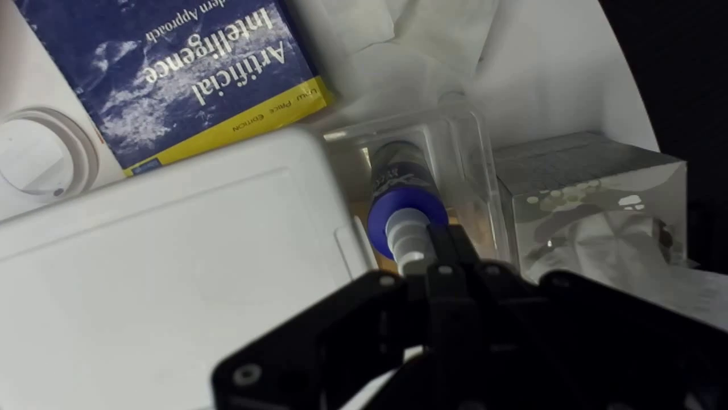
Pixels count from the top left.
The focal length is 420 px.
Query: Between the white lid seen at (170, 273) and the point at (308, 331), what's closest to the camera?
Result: the point at (308, 331)
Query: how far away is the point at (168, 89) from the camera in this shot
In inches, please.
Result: approximately 12.7in
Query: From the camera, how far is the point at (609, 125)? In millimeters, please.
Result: approximately 388mm
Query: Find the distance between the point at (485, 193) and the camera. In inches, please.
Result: approximately 11.7in
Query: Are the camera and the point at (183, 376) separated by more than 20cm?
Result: yep
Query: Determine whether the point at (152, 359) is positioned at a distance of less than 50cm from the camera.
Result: yep
